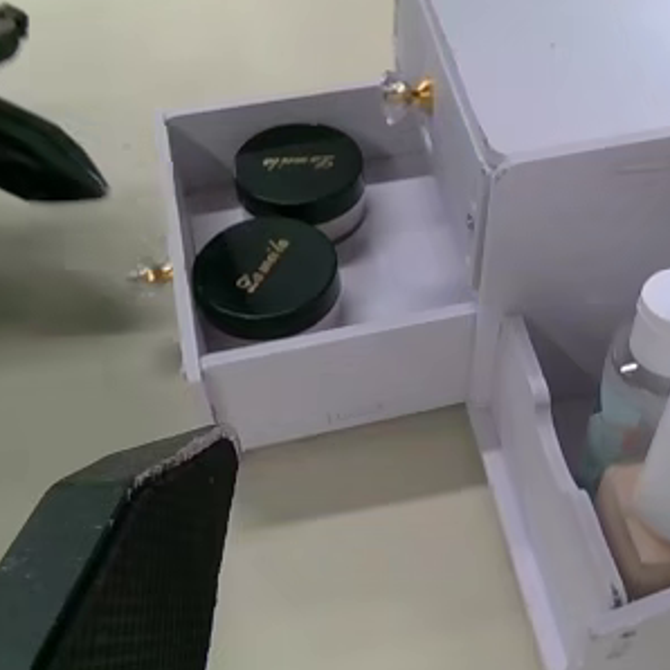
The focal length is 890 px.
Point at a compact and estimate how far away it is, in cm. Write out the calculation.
Position in the image: (297, 169)
Edge pixels: (237, 182), (363, 182)
Apparent span = 363 − 237 = 126 px
Real span ≈ 5.0 cm
Depth = focal length × real span ÷ apparent span = 890 × 5.0 ÷ 126 = 35.3 cm
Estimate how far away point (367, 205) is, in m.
0.382
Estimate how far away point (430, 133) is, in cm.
32.2
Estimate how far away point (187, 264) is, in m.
0.317
